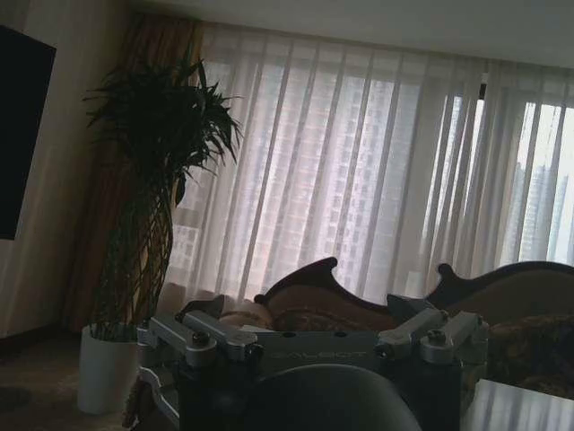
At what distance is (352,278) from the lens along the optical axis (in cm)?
232.8

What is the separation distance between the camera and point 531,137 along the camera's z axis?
2.307 metres

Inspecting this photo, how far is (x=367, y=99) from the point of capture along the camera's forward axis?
7.883 ft

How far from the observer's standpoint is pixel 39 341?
2.205m

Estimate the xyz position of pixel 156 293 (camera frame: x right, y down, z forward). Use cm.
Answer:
(-67.0, 37.3, 180.2)

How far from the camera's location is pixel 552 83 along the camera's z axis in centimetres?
231.7

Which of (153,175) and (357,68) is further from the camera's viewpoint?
(357,68)

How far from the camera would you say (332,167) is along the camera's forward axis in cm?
239.4

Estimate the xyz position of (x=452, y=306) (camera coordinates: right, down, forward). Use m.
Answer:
(0.777, 0.406, 1.651)

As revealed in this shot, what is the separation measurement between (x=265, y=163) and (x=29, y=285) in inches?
63.83

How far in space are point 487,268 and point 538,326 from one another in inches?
34.38

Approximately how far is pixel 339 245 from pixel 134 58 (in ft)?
6.134

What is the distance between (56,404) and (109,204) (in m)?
1.202

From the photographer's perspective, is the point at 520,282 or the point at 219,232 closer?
the point at 520,282

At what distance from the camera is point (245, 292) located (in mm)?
2389

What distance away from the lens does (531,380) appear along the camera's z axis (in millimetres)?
1317

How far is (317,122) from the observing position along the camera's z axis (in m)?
2.426

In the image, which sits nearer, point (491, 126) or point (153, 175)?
point (153, 175)

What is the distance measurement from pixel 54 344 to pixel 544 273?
2.787 m

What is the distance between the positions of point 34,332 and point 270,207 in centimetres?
166.2

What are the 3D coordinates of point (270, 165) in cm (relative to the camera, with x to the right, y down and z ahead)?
(-11.8, -37.7, 243.8)
